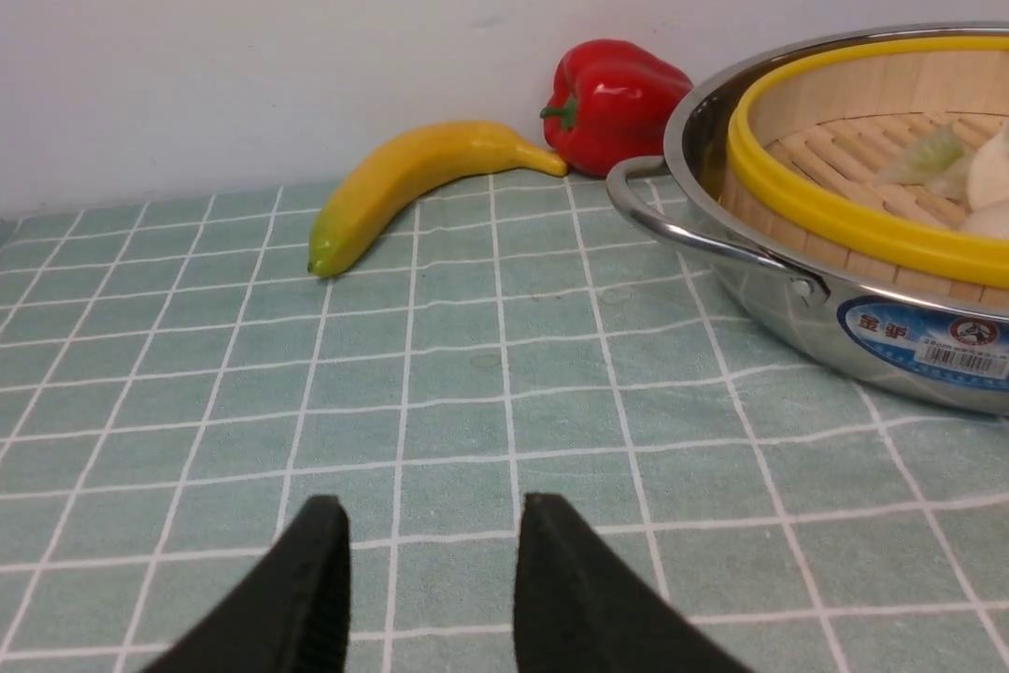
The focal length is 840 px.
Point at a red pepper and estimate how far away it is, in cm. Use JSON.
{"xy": [620, 90], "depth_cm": 47.4}
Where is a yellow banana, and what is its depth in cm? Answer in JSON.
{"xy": [446, 150], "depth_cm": 51.8}
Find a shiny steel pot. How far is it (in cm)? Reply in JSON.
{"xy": [919, 344], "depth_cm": 29.2}
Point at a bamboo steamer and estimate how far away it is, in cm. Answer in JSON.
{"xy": [841, 108], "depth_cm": 44.8}
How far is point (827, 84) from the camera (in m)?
0.439
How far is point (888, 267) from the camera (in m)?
0.301
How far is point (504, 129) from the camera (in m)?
0.531
